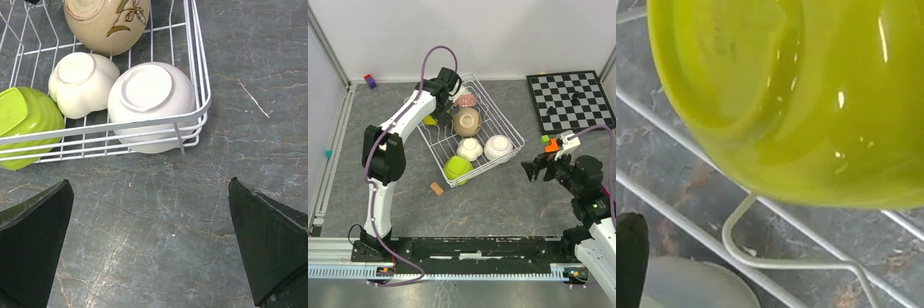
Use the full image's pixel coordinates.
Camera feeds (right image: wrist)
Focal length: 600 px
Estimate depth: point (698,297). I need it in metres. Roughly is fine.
The camera is 0.29m from point (698,297).
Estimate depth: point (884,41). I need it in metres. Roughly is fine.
The camera is 0.11m from point (884,41).
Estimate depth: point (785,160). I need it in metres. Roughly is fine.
The camera is 0.14m from point (785,160).
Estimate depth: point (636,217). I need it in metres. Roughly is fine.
The camera is 0.14m from point (636,217).
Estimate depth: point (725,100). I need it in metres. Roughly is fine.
The camera is 0.14m from point (725,100).
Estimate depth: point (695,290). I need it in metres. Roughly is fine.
The camera is 0.29m from point (695,290).
